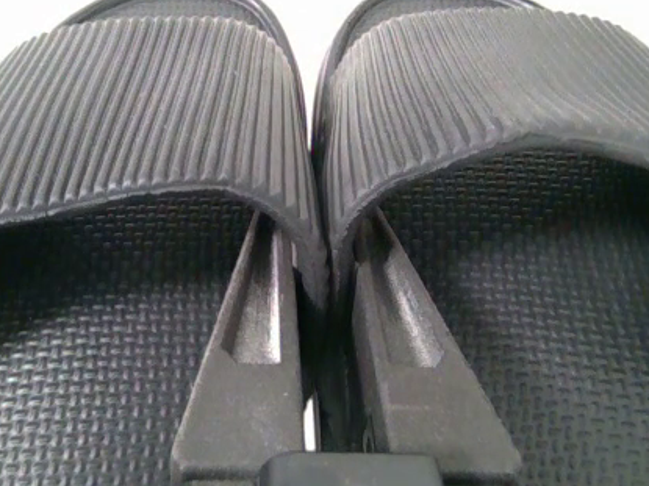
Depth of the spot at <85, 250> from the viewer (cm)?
10.6 centimetres

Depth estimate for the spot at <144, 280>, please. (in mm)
104 millimetres

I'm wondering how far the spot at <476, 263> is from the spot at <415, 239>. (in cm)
1.4 centimetres

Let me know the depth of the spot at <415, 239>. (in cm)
11.5 centimetres

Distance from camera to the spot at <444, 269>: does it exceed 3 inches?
yes

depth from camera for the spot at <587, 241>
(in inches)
4.7 inches

